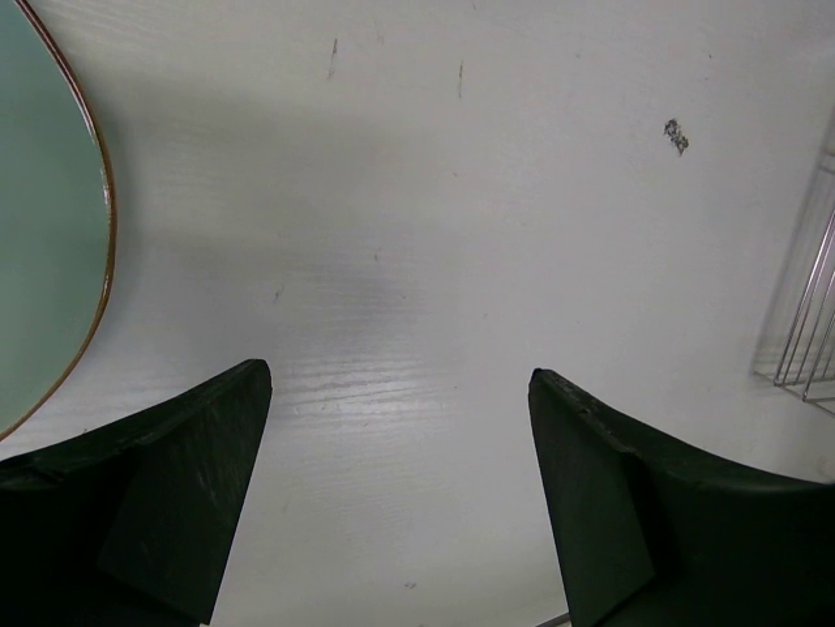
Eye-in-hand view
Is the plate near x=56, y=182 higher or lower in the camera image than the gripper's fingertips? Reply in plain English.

In the camera image, the plate near x=56, y=182 appears higher than the gripper's fingertips.

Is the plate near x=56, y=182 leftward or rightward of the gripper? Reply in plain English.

For alignment with the plate, the direction of travel is left.

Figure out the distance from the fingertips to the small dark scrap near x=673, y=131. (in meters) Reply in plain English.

The separation between the fingertips and the small dark scrap near x=673, y=131 measures 0.285 metres.

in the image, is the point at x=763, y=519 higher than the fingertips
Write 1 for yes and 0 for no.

0.

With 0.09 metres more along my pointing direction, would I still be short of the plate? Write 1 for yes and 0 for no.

0

